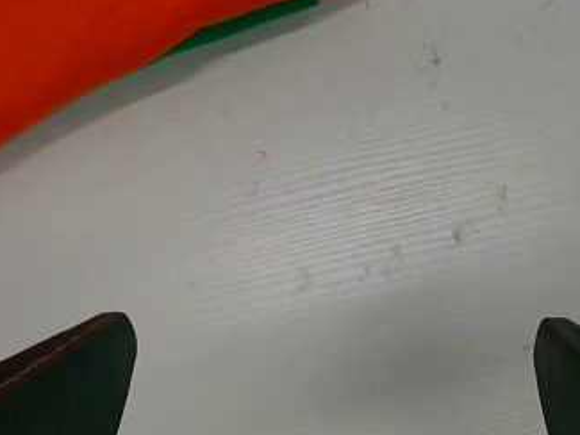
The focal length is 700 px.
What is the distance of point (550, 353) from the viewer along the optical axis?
0.133 metres

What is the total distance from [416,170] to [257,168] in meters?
0.078

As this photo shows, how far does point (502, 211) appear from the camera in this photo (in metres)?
0.326

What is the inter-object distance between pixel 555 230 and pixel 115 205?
0.713 ft

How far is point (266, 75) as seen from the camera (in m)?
0.351

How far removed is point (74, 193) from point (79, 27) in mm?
90

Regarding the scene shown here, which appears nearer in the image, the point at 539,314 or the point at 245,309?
the point at 539,314

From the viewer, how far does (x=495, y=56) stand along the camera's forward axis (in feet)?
1.085

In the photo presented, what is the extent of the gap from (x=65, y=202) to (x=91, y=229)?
20 millimetres

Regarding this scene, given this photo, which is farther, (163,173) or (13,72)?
(163,173)

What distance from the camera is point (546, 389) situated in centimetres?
13.6

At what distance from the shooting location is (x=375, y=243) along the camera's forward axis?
0.336m

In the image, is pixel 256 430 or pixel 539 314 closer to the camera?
pixel 539 314

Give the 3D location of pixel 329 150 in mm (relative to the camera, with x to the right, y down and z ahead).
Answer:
(20, -32, 343)

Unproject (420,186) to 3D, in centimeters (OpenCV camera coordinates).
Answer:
(6.3, -1.5, 33.4)

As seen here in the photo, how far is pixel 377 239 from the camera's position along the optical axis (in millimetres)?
336

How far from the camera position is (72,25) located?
313mm

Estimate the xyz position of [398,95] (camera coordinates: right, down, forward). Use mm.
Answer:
(53, -59, 338)

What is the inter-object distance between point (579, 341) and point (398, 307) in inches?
8.39

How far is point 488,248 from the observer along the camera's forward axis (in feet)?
1.069

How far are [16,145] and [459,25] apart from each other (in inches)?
9.11
